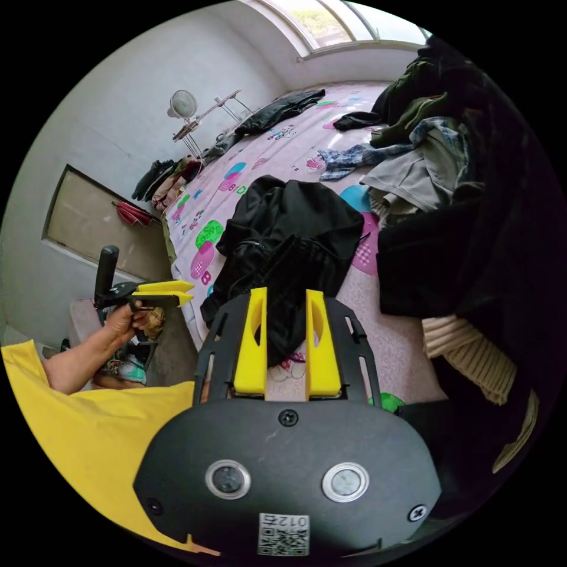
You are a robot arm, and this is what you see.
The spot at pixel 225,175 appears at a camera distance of 27 in.
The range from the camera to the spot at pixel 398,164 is 9 in.
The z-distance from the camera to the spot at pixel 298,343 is 11 in.
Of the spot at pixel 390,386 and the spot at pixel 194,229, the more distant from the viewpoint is the spot at pixel 194,229.
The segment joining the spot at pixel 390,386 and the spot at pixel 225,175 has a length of 39 in.
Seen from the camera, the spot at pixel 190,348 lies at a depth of 60 in.
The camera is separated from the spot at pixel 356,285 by 11 in.
